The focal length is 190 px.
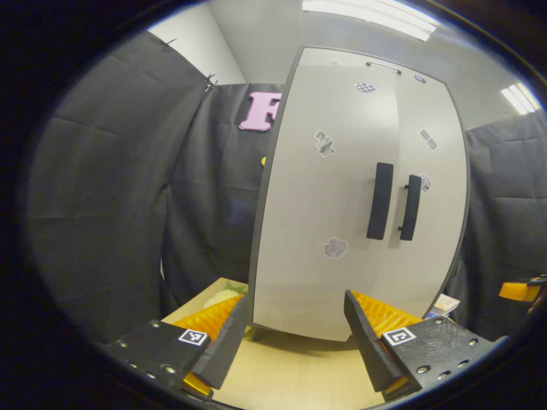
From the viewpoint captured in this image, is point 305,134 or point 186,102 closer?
point 305,134

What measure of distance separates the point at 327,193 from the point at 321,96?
266 millimetres

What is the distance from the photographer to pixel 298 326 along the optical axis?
37.3 cm

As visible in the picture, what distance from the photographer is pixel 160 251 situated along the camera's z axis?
0.860 metres

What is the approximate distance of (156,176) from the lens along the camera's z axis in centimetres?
82.6

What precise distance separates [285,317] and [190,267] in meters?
0.786

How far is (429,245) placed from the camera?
28.0cm

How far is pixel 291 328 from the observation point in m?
0.380

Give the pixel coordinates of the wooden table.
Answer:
[298, 369]

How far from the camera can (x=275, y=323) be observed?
1.292ft

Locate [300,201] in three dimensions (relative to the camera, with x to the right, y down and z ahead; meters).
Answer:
(0.054, -0.007, 0.359)

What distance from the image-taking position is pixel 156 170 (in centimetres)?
82.0

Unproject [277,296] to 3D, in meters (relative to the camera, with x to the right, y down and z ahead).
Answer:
(0.004, 0.249, 0.385)

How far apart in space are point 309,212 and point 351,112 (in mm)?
266

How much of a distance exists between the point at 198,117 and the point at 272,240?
1.056 meters

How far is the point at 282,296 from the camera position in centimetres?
38.1

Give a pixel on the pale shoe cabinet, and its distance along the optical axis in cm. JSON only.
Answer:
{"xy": [325, 200], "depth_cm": 34.2}

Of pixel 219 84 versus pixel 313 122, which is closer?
pixel 313 122
